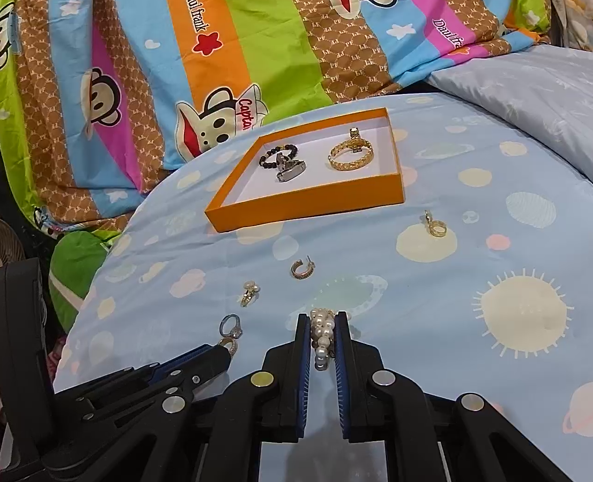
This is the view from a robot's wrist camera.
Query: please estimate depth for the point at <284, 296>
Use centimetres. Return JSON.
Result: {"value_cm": 22.3}
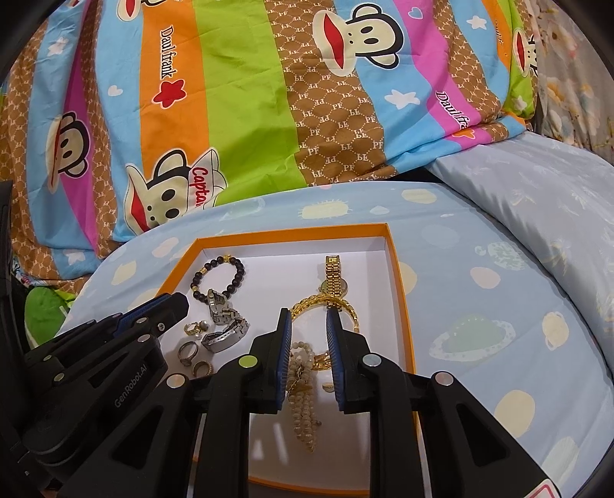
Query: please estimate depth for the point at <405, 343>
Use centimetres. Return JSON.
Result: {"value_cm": 12.7}
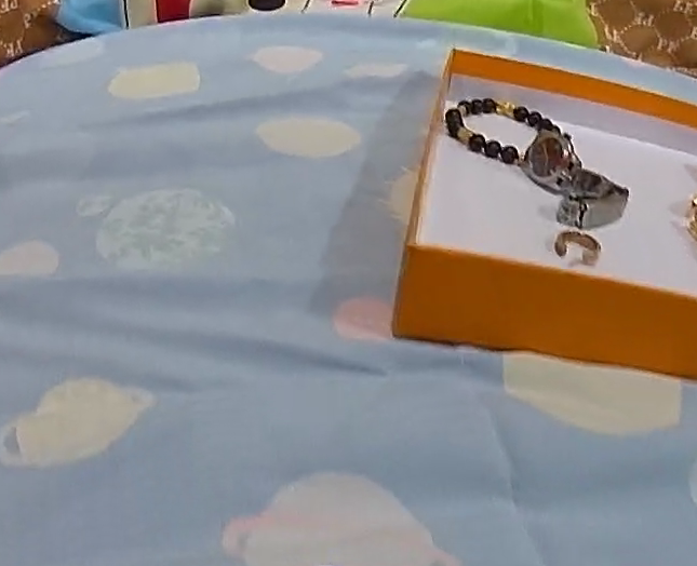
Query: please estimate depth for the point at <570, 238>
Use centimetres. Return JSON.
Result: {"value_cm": 24.9}
